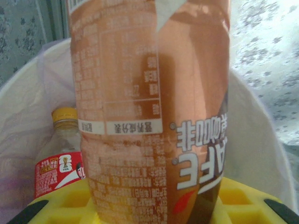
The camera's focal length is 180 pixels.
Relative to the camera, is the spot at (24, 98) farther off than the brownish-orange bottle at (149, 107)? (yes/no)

yes

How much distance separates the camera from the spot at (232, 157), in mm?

234 mm from the camera.

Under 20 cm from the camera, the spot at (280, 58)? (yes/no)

no

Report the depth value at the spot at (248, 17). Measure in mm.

Around 281 mm.

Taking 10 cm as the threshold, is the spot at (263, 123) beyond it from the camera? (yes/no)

yes

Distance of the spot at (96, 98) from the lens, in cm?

5.0 cm or so.

